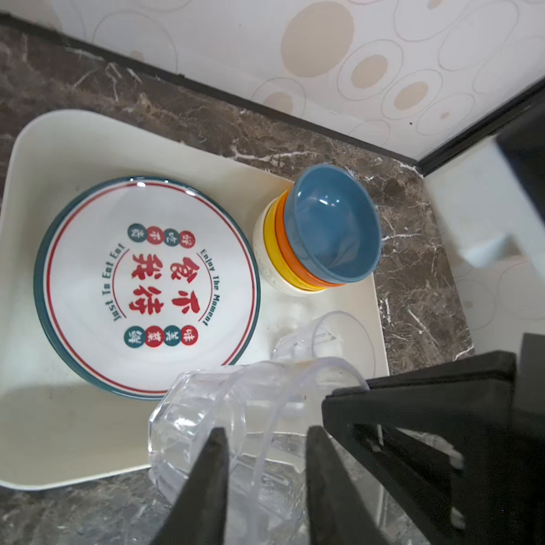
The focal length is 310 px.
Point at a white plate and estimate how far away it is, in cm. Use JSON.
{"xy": [147, 288], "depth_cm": 29.2}
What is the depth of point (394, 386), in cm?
13.4
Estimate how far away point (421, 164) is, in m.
0.739
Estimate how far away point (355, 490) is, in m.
0.070
